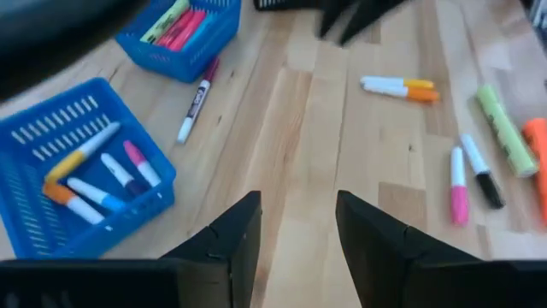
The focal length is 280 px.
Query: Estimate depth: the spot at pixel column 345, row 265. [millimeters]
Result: 234
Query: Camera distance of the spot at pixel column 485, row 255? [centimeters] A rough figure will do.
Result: 24
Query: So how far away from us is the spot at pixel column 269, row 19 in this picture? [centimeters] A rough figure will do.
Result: 43
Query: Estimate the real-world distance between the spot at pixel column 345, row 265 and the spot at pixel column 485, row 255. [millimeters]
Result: 124
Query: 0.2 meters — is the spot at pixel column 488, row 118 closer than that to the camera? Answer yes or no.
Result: no
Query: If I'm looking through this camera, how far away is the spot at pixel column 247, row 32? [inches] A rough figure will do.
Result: 16
